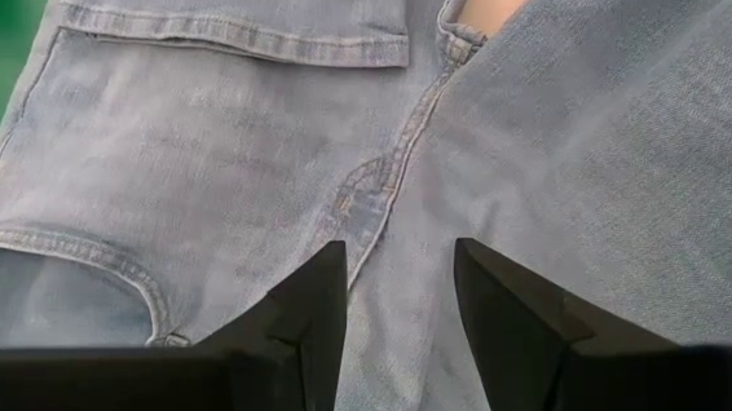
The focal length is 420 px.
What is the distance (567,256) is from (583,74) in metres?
0.087

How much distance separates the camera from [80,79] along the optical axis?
0.805 feet

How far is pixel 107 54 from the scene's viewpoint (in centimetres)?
24.5

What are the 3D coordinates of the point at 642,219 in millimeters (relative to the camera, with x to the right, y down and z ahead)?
(115, 6, 176)

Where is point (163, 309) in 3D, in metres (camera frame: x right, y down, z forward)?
(-0.114, 0.059, 0.235)

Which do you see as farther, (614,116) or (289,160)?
(289,160)

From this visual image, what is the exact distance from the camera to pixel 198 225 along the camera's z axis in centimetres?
23.9

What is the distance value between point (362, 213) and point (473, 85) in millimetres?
92

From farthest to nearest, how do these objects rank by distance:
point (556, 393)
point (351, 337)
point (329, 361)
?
point (351, 337) > point (329, 361) > point (556, 393)

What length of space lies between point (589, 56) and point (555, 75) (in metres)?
0.017

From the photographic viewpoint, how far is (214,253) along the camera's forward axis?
9.42 inches

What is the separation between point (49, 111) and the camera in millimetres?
245

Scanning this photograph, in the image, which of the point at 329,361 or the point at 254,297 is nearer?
the point at 329,361

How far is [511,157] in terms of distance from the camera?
23.1cm

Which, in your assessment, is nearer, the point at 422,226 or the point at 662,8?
the point at 662,8

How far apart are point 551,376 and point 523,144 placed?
0.184 m

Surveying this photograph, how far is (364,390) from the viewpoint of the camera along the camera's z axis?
0.231m

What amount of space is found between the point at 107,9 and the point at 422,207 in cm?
22.1

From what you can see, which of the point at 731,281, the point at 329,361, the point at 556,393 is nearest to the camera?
the point at 556,393

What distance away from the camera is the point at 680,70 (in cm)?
15.2

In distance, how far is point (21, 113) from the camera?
247mm

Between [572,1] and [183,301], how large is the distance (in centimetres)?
24.6

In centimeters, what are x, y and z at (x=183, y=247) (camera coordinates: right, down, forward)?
(-10.5, 2.4, 23.8)
